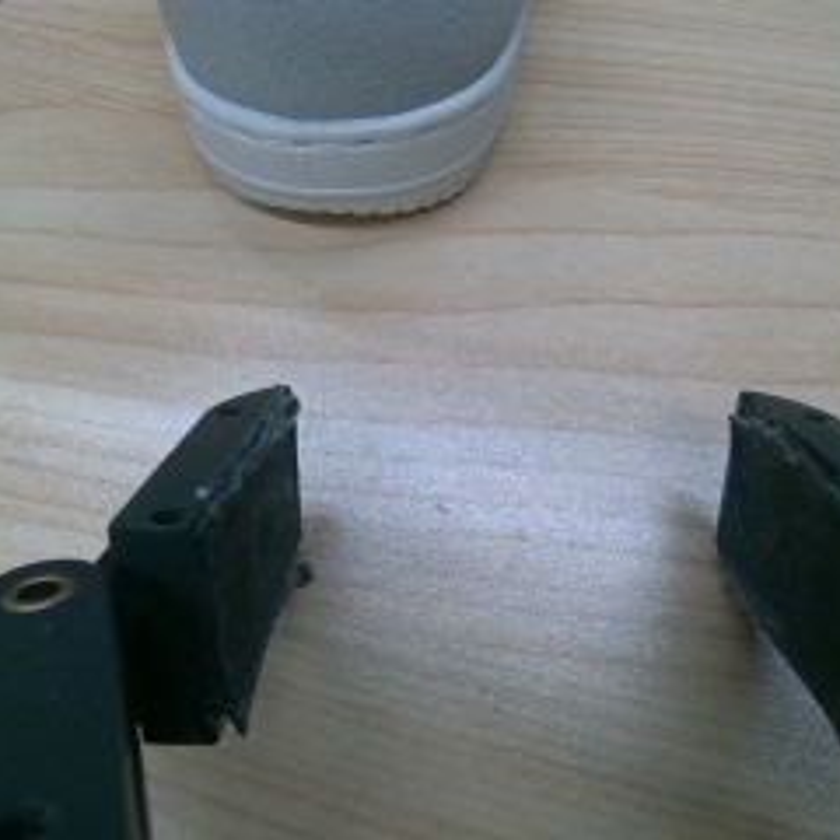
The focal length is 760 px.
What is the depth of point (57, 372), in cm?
12.0
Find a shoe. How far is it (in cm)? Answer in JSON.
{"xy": [344, 92], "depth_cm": 11.2}
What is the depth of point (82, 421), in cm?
11.6
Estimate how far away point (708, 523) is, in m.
0.109
